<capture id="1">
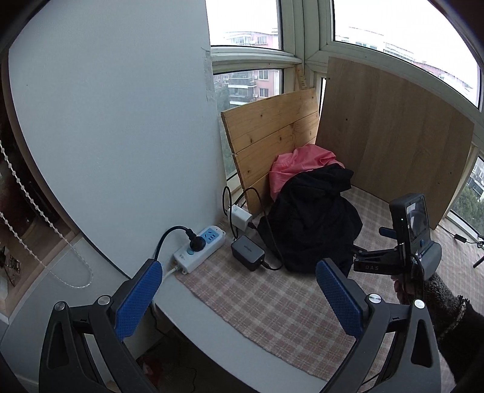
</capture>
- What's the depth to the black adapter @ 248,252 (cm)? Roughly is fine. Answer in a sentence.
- The range from the camera to the black adapter @ 248,252 is 35 centimeters.
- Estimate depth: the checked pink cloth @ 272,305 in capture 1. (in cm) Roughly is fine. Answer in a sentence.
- As far as I can tell, the checked pink cloth @ 272,305 in capture 1 is 30 centimeters from the camera.
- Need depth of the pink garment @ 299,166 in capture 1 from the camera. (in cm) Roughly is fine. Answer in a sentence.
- Seen from the camera, the pink garment @ 299,166 in capture 1 lies at a depth of 43 centimeters.
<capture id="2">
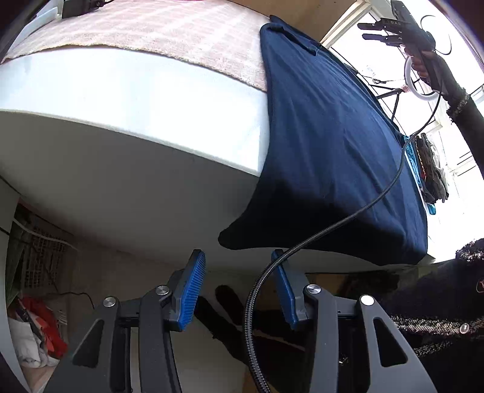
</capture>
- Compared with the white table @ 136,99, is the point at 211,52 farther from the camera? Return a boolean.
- true
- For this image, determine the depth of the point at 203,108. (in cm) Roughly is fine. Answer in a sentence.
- The distance from the camera to the point at 203,108 is 9 centimeters.
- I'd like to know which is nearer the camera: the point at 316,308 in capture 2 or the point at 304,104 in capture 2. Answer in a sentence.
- Between the point at 316,308 in capture 2 and the point at 304,104 in capture 2, the one closer to the camera is the point at 316,308 in capture 2.
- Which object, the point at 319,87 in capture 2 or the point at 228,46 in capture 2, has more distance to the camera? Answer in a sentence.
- Looking at the point at 319,87 in capture 2 and the point at 228,46 in capture 2, the one further back is the point at 319,87 in capture 2.
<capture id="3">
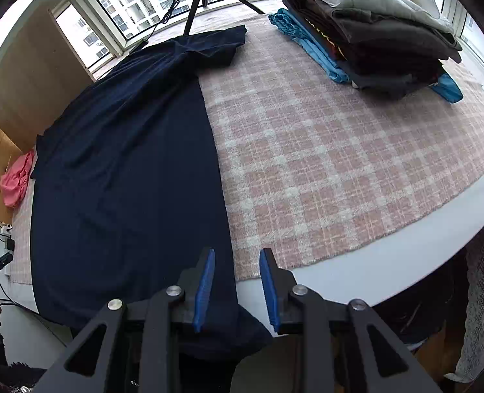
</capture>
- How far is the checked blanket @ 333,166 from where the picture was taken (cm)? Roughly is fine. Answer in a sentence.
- The z-distance from the camera to the checked blanket @ 333,166 is 20 centimeters.
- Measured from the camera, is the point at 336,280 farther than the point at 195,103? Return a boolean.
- false
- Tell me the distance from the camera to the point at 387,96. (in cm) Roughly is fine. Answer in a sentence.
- In this image, the depth of the point at 387,96 is roughly 21 centimeters.
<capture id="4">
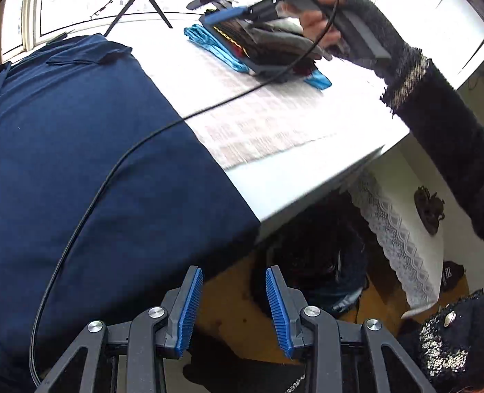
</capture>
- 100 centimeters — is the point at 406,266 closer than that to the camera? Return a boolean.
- true
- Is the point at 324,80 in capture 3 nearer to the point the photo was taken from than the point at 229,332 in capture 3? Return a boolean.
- false
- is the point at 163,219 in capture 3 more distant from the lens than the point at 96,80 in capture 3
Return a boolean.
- false
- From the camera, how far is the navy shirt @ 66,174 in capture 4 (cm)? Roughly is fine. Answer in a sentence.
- From where the picture was taken, the navy shirt @ 66,174 in capture 4 is about 14 centimeters away.
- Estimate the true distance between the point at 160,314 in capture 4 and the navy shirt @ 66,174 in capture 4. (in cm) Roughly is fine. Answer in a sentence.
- The 3D distance between the point at 160,314 in capture 4 and the navy shirt @ 66,174 in capture 4 comes to 16 centimeters.
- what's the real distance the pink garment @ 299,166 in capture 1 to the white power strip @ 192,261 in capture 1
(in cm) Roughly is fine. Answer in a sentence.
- Taking depth into account, the pink garment @ 299,166 in capture 1 and the white power strip @ 192,261 in capture 1 are 33 centimeters apart.
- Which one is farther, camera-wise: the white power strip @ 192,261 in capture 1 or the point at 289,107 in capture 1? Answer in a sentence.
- Of the white power strip @ 192,261 in capture 1 and the point at 289,107 in capture 1, the one with the larger depth is the point at 289,107 in capture 1.
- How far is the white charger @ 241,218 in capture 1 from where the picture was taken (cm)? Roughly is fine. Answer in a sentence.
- Measured from the camera, the white charger @ 241,218 in capture 1 is 41 centimeters away.
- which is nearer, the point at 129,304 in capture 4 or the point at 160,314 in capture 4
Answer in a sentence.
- Between the point at 129,304 in capture 4 and the point at 160,314 in capture 4, the one that comes first in depth is the point at 160,314 in capture 4.
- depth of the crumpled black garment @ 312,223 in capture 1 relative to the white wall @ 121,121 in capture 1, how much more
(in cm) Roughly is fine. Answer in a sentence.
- The distance from the camera to the crumpled black garment @ 312,223 in capture 1 exceeds that to the white wall @ 121,121 in capture 1 by 18 centimeters.
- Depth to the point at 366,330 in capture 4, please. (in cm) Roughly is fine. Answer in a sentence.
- Relative to the camera, the point at 366,330 in capture 4 sits at a depth of 6 centimeters.
